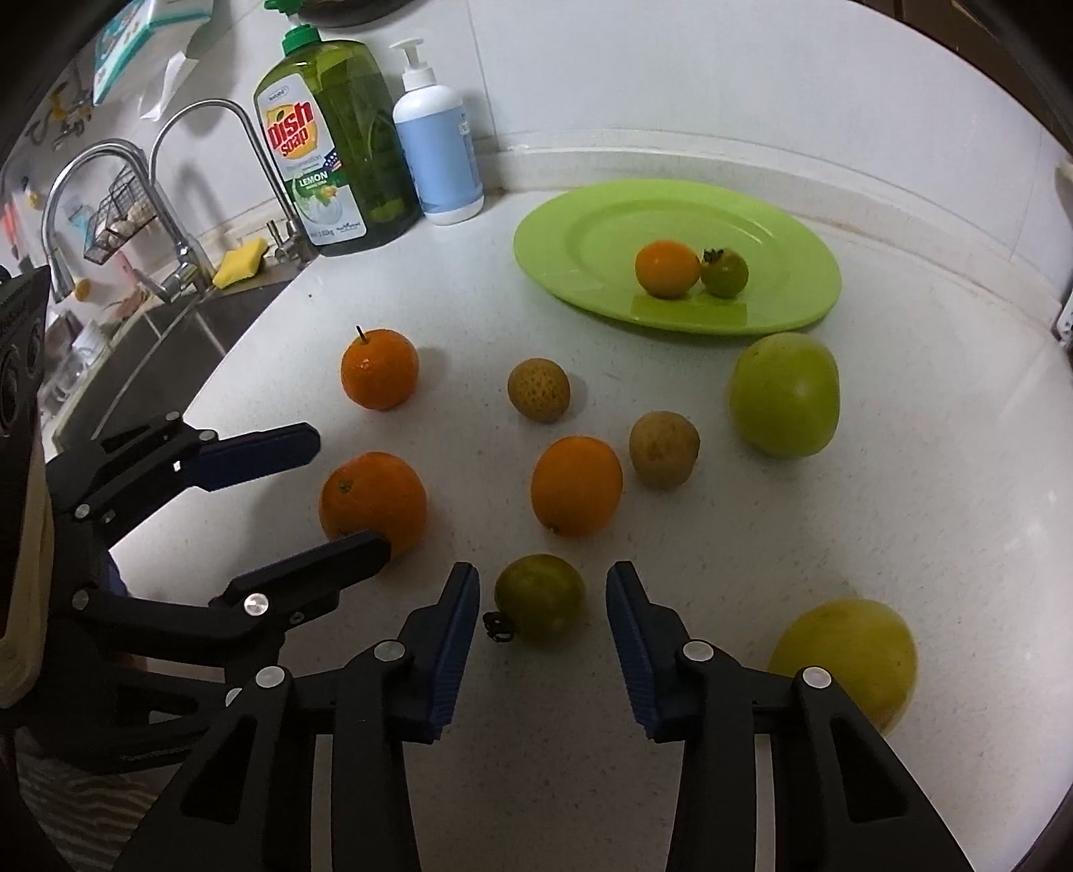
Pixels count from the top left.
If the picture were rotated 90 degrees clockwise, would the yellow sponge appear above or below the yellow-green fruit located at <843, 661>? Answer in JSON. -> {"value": "above"}
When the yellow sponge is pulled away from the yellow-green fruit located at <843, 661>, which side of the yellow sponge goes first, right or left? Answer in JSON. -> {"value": "left"}
